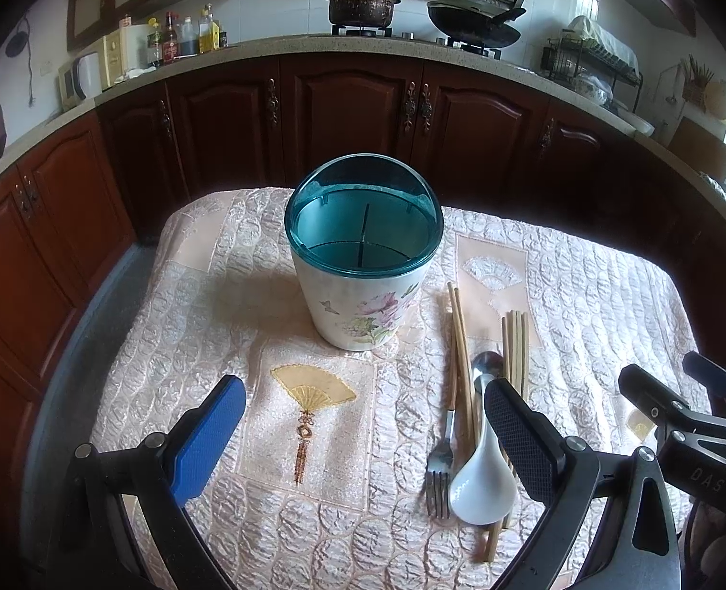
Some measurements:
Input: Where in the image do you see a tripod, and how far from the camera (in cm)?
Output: Tripod not visible
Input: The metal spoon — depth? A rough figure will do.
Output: 26 cm
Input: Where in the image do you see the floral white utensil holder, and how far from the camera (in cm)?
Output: (364, 272), 18 cm
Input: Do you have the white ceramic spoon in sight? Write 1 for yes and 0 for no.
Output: 1
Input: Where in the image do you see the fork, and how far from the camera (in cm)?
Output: (440, 472), 20 cm
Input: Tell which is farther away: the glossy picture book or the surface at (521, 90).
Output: Glossy picture book not found
